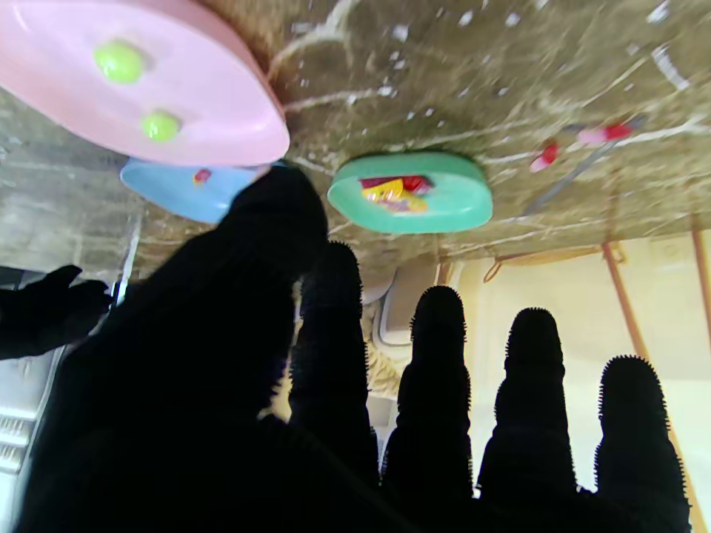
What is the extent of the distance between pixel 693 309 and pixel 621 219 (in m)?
0.118

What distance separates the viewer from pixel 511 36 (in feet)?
0.598

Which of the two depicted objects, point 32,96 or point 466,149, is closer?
point 32,96

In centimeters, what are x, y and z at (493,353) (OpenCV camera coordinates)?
(17.4, 10.9, 48.8)

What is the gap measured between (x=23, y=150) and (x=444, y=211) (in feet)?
1.098

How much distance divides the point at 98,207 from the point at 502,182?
0.406 m

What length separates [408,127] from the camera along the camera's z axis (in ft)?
0.865

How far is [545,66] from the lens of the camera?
19.6 centimetres

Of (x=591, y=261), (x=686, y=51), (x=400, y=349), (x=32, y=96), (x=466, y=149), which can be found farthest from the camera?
(x=400, y=349)

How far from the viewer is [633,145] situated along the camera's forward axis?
255 millimetres

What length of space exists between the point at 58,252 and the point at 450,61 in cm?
68.0

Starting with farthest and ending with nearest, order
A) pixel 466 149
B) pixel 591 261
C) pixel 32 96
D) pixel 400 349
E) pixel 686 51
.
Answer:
pixel 400 349
pixel 591 261
pixel 466 149
pixel 32 96
pixel 686 51

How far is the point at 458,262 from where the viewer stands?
571mm

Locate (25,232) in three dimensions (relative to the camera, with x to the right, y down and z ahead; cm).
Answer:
(-41.8, -4.3, 56.9)

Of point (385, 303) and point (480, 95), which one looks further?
point (385, 303)

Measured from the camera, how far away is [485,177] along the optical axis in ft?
1.044

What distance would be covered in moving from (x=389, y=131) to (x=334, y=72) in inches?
2.39

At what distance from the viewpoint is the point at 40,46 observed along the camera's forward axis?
218mm

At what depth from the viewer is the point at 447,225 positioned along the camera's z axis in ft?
1.248

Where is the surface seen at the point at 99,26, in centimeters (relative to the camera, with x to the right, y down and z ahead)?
(-11.8, -11.2, 20.4)

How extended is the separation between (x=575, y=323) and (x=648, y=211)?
5.76 inches

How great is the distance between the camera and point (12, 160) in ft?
1.180

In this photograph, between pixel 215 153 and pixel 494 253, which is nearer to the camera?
pixel 215 153
